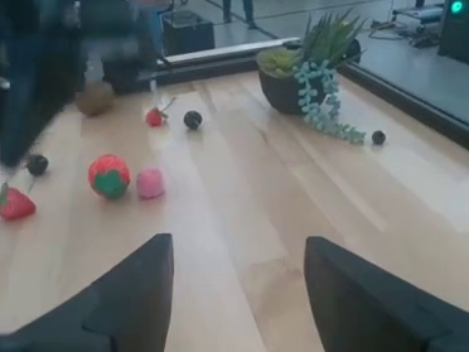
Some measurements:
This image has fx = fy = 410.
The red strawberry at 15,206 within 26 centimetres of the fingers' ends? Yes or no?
No
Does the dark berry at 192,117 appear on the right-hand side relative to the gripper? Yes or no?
No
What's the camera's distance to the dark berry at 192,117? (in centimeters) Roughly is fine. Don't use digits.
Fifty-four centimetres
